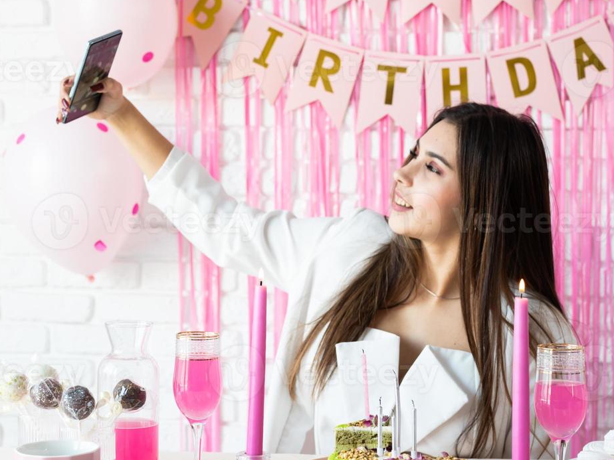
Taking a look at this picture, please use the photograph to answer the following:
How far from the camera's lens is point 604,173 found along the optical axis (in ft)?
7.48

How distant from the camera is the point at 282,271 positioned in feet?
6.88

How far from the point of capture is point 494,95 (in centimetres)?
229

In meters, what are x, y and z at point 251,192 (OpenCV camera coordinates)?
(-0.14, -0.10, 2.35)

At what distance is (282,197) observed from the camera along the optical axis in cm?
235

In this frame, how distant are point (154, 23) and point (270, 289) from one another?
0.73 meters

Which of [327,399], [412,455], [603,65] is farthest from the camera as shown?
[603,65]

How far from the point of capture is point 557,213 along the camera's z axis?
2273 mm

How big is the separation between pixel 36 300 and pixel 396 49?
46.1 inches

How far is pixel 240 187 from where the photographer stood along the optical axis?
237 cm

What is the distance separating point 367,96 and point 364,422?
1254mm

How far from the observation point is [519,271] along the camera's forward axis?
197 cm

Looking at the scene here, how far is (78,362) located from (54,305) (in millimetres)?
171

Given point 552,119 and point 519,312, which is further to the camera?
point 552,119

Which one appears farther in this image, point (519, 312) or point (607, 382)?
point (607, 382)

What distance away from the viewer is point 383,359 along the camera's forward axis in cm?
180

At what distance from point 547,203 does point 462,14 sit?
61cm

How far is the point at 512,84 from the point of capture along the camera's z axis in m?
2.28

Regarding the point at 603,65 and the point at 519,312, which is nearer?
the point at 519,312

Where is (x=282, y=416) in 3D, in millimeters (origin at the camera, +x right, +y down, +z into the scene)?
(-53, 394, 1903)

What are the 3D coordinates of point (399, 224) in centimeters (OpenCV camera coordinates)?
(19, -1, 187)

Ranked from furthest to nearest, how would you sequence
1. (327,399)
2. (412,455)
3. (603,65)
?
(603,65)
(327,399)
(412,455)

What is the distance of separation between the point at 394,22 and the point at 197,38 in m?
0.51
